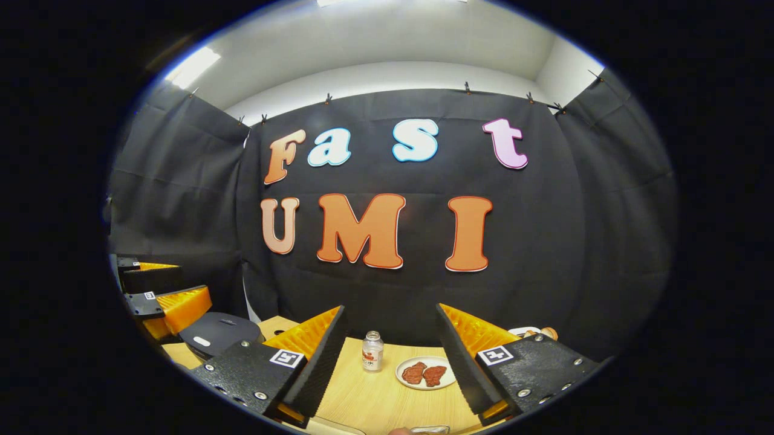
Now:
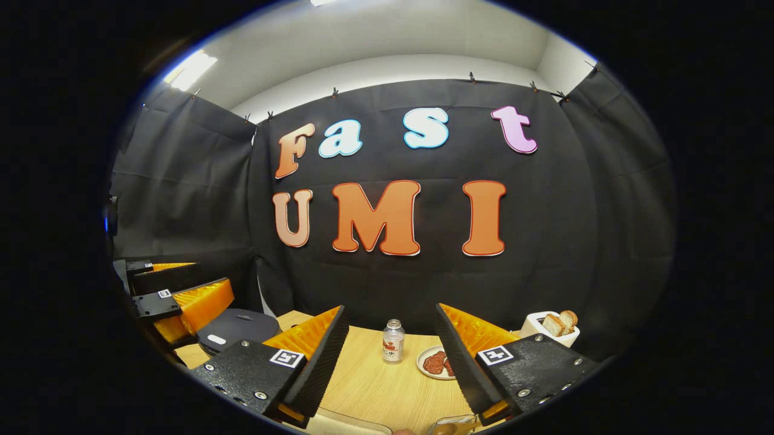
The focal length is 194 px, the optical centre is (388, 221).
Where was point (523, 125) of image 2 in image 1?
[515, 139]
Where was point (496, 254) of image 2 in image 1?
[479, 270]
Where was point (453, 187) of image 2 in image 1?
[439, 202]
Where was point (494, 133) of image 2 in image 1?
[485, 147]
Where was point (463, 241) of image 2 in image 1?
[446, 256]
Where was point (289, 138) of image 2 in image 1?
[280, 144]
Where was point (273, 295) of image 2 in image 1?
[257, 300]
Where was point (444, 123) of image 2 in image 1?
[433, 136]
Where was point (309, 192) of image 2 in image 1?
[296, 200]
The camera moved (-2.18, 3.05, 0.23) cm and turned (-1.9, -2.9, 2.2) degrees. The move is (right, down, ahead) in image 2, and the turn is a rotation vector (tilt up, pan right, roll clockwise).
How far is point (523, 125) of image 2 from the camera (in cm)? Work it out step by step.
Same point in image 1: (515, 139)
Lens distortion: too large to triangulate
Estimated depth: about 58.3 cm
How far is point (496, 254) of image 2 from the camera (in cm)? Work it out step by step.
Same point in image 1: (479, 270)
Lens distortion: too large to triangulate
Estimated depth: about 61.1 cm
